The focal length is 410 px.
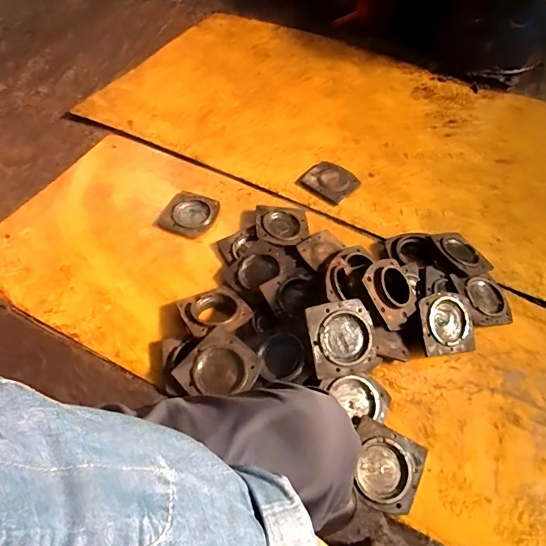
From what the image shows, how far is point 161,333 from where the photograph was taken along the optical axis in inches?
39.55

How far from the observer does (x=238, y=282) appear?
1.059 meters

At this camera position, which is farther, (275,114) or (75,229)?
(275,114)

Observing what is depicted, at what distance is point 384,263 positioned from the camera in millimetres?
951

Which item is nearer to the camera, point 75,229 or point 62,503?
point 62,503

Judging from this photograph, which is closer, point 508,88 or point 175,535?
point 175,535

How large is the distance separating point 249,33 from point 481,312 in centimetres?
174.4

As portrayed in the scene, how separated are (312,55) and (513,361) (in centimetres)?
155.7

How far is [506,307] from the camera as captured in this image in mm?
1070

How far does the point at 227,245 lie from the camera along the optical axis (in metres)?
1.156

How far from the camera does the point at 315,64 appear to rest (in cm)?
183.7

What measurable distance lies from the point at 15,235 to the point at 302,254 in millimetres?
860

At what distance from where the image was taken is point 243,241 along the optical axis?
115.8cm

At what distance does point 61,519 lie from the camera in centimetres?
16.4

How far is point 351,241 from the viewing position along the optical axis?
1181mm

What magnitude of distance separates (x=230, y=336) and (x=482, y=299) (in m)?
0.660

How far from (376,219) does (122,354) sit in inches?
31.82

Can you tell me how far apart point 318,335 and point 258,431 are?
1.598ft

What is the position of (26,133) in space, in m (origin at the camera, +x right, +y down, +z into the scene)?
(-0.957, -0.542, 1.602)

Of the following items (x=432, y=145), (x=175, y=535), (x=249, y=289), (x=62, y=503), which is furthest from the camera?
(x=432, y=145)

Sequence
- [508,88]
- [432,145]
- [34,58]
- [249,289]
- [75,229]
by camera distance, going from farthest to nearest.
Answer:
[34,58]
[508,88]
[432,145]
[75,229]
[249,289]

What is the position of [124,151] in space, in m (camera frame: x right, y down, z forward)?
(-0.515, -0.421, 1.432)

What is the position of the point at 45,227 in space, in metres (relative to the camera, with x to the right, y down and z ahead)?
(-0.680, -0.137, 1.238)
